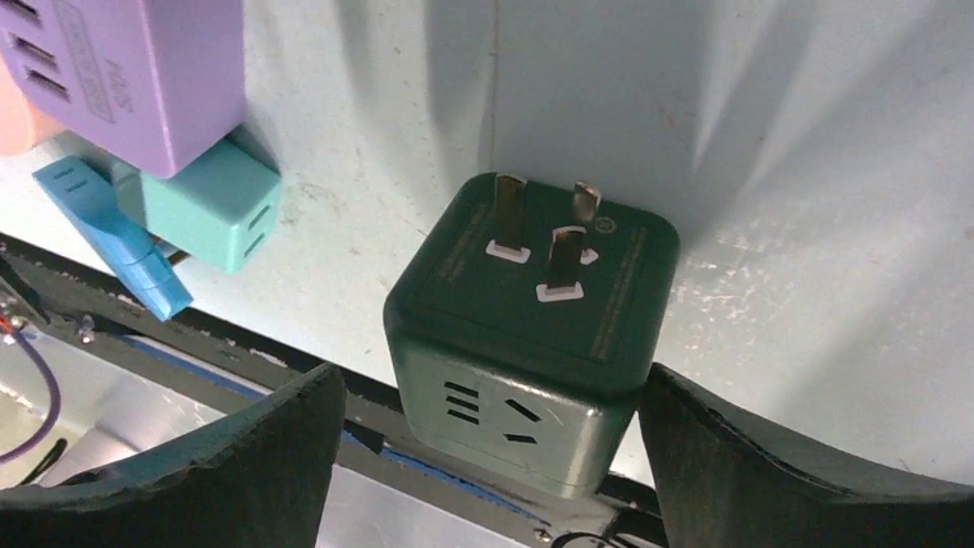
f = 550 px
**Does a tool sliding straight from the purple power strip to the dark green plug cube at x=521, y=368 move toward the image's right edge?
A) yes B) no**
A

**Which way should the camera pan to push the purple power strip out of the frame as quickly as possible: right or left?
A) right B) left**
A

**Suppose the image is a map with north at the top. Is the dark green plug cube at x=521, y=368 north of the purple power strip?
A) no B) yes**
A

